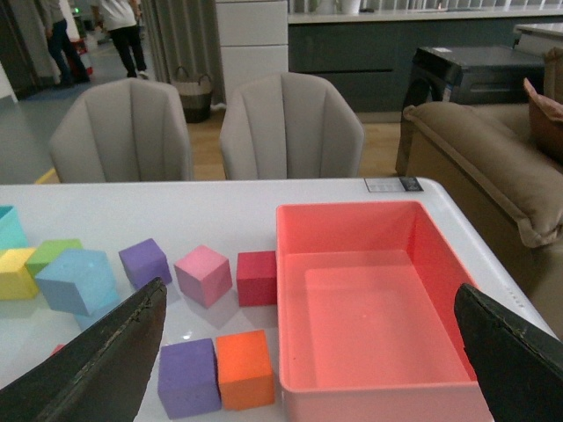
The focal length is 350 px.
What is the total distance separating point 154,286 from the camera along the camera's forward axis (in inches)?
3.65

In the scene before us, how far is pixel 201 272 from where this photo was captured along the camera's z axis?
52.5 centimetres

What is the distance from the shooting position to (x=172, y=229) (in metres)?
0.741

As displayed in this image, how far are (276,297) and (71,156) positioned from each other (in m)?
0.948

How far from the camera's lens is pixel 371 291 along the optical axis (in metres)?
0.566

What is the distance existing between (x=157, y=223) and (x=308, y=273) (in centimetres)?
36.1

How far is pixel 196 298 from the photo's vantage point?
1.807 ft

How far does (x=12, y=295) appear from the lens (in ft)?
1.847

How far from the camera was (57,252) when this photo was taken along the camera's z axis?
570 millimetres

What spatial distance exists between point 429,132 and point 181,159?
1.058 m

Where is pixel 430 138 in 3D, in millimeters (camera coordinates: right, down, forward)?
(648, -334, 1519)

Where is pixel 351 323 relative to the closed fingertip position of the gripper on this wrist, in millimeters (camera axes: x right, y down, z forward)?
(94, 136, 413)

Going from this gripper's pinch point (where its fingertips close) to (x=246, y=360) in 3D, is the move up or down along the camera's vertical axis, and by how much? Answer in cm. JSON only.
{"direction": "down", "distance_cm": 14.3}

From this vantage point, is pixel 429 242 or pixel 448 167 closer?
pixel 429 242

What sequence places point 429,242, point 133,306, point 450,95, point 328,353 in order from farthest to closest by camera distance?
point 450,95 → point 429,242 → point 328,353 → point 133,306

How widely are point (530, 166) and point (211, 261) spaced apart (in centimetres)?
100.6

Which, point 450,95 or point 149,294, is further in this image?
point 450,95

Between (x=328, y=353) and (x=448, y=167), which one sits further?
(x=448, y=167)

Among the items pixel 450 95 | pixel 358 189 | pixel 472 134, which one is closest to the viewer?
pixel 358 189

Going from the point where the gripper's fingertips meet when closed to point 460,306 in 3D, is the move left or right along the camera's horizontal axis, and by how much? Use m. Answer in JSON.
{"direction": "right", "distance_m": 0.042}

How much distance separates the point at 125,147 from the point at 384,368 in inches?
42.57

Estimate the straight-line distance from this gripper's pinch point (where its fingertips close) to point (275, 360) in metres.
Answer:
0.408

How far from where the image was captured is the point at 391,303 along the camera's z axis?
54.4 cm

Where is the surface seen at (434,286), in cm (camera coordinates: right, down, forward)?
(23.5, 11.0, 53.8)

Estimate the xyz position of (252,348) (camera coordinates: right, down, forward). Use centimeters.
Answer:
(-3.5, 15.7, 41.1)

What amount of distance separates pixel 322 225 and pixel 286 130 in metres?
0.572

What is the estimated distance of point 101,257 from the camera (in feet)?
1.564
